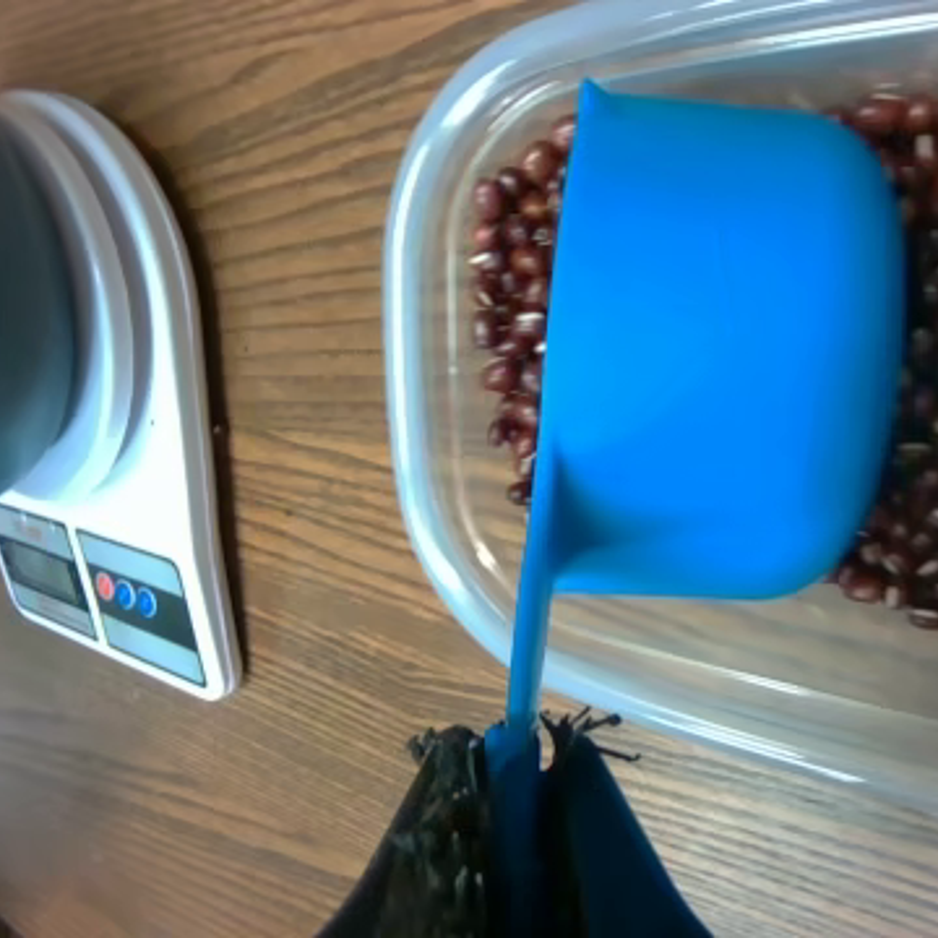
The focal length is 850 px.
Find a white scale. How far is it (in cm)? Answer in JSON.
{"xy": [105, 522], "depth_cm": 32.2}
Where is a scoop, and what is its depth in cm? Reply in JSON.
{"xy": [730, 342], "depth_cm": 11.3}
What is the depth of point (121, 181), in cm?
27.2
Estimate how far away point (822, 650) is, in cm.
20.1
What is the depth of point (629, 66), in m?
0.130
